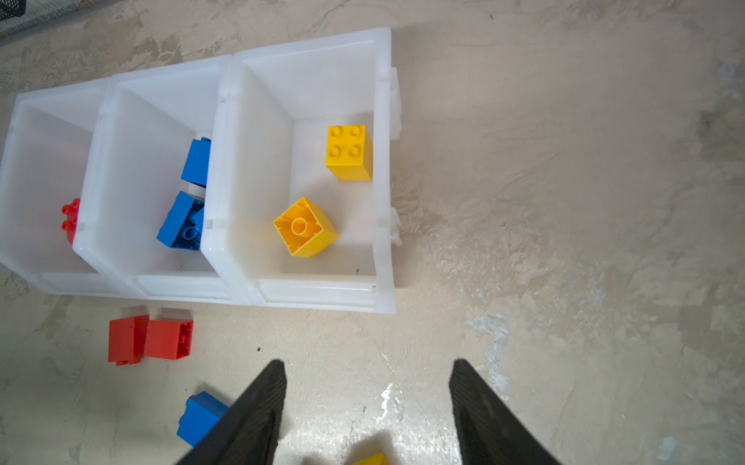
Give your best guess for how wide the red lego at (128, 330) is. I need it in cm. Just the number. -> 3
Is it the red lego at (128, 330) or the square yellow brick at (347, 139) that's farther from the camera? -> red lego
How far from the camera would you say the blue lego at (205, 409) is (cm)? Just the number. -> 23
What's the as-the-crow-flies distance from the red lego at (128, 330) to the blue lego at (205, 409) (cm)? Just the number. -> 11
